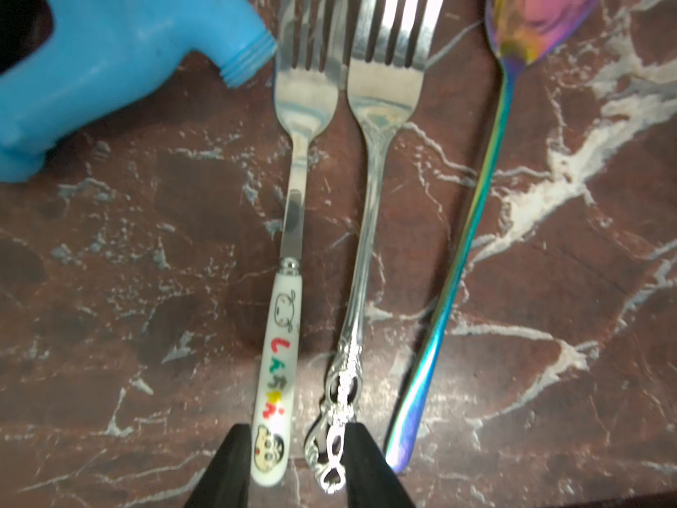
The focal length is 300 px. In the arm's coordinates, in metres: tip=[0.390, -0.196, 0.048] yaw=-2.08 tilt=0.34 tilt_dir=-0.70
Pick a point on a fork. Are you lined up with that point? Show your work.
Fork: pixel (384, 84)
Spot straight below the gripper: (293, 399)
Offset right in the picture ≈ 0.034 m
Offset up in the picture ≈ 0.109 m
Picture right, in the arm's axes = (cos(yaw), sin(yaw)) = (cos(-2.08), sin(-2.08)) = (-0.487, -0.873)
Picture up, in the arm's axes = (-sin(yaw), cos(yaw)) = (0.873, -0.487)
Move = offset right · picture right + offset up · picture up = 0.034 · (-0.487, -0.873) + 0.109 · (0.873, -0.487) = (0.079, -0.083) m
New position = tip + move = (0.390, -0.196) + (0.079, -0.083) = (0.469, -0.279) m
Distance to move = √(0.079² + (-0.083)²) = 0.115 m
Lined up (within 0.02 m)? 0.115 ≥ 0.02, so no
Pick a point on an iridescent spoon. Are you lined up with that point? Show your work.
Iridescent spoon: pixel (530, 26)
Spot straight below the gripper: (293, 399)
Offset right in the picture ≈ 0.079 m
Offset up in the picture ≈ 0.122 m
Picture right, in the arm's axes = (cos(yaw), sin(yaw)) = (cos(-2.08), sin(-2.08)) = (-0.487, -0.873)
Picture up, in the arm's axes = (-sin(yaw), cos(yaw)) = (0.873, -0.487)
Move = offset right · picture right + offset up · picture up = 0.079 · (-0.487, -0.873) + 0.122 · (0.873, -0.487) = (0.068, -0.128) m
New position = tip + move = (0.390, -0.196) + (0.068, -0.128) = (0.458, -0.324) m
Distance to move = √(0.068² + (-0.128)²) = 0.145 m
Lined up (within 0.02 m)? 0.145 ≥ 0.02, so no
